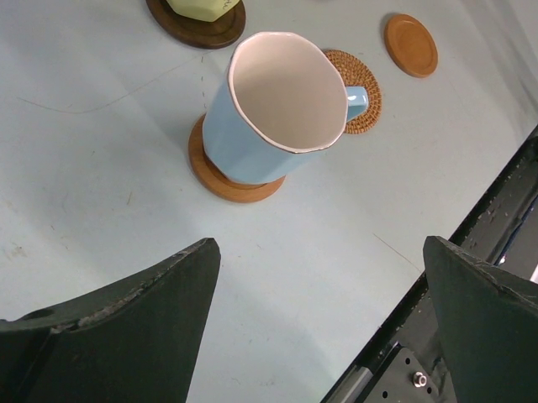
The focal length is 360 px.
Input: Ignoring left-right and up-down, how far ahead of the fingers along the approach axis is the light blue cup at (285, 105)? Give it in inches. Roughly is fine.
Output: 6 in.
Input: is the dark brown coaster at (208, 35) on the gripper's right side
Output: No.
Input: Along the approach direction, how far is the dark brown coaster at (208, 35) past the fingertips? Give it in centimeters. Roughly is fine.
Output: 25 cm.
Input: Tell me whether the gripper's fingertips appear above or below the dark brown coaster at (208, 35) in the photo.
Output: Below.
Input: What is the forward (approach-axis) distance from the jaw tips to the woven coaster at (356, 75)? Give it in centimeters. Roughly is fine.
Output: 29 cm.
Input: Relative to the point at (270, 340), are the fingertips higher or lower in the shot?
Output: Higher.
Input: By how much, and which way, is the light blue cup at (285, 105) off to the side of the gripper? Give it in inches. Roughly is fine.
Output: 1 in to the left.
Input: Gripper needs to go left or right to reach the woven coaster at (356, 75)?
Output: Right.
